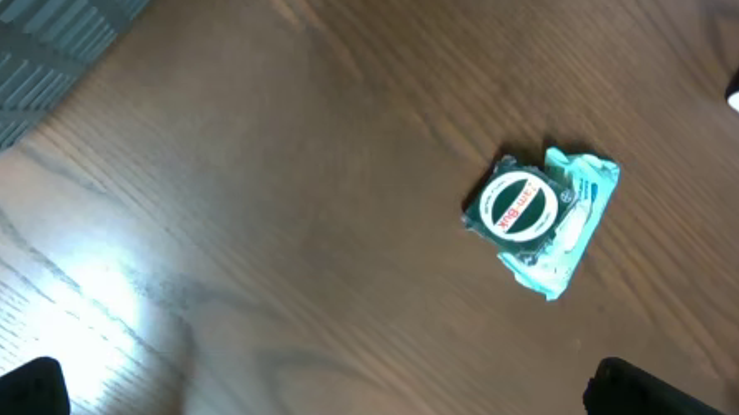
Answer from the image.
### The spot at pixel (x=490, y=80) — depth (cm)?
About 44.2 centimeters.

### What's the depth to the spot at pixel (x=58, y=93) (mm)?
About 317 millimeters.

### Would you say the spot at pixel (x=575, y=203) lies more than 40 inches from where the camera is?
No.

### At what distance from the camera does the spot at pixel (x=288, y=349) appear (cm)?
About 42.0 centimeters.

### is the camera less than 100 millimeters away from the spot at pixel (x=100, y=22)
No.

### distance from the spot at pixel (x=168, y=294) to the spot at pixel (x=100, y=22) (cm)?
About 20.3 centimeters.

